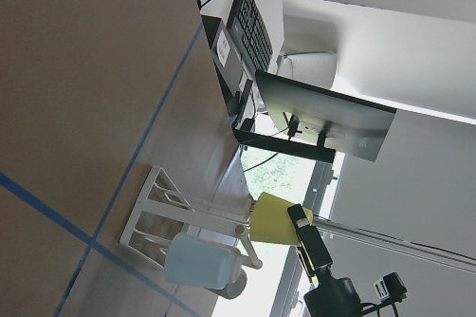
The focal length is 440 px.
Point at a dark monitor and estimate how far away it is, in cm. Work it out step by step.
Pixel: (343, 122)
Edge pixels: (263, 101), (385, 135)
Span in pixels = √((385 − 263)² + (135 − 101)²) = 127 px
Physical span ≈ 31.3 cm
Depth = focal length × physical span ÷ span in pixels = 440 × 31.3 ÷ 127 = 108.4 cm
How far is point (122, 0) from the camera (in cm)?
51.4
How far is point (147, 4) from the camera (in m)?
0.565
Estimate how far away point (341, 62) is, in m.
2.595
